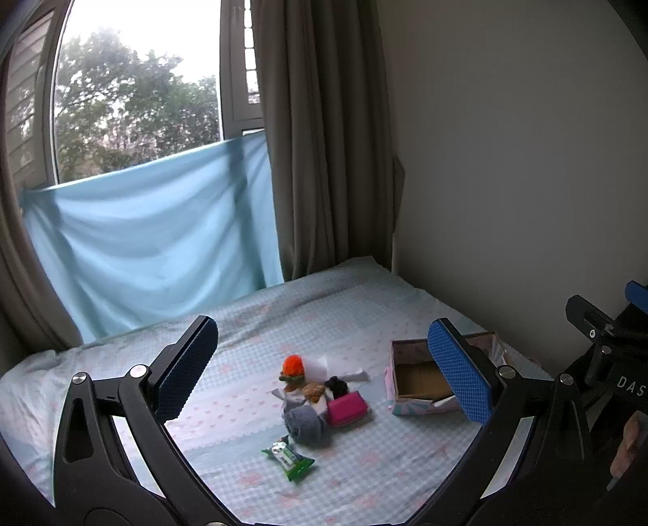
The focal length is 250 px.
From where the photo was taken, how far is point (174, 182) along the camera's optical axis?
2.754 feet

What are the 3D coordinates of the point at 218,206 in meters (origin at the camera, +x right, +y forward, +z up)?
(-0.447, 0.977, 0.205)

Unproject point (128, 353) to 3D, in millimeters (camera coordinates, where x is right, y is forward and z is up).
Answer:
(-752, 684, -380)

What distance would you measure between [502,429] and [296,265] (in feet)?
3.367

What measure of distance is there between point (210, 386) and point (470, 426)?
2.436 ft

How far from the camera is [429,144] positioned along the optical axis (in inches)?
33.09

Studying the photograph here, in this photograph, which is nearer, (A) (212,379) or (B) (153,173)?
(A) (212,379)

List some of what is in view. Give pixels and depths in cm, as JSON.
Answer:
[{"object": "bed", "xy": [344, 308], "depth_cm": 93.6}, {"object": "pink pouch", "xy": [347, 409], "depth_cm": 52.4}, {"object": "green packet", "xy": [288, 458], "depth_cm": 41.2}, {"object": "orange-topped toy", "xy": [293, 367], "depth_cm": 63.0}]

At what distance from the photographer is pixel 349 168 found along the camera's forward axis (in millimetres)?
1044

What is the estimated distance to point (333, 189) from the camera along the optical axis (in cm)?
102.3

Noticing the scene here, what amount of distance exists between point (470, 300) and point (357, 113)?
893 mm

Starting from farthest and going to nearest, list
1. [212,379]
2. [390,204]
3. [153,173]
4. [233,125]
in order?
[390,204] → [233,125] → [153,173] → [212,379]

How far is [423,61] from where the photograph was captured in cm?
69.9

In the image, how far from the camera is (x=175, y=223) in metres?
0.890

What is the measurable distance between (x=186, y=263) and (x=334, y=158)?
0.770 metres

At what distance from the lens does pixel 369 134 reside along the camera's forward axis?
3.261 ft

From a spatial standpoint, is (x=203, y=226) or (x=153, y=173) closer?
(x=153, y=173)

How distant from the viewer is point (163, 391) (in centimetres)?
6.2
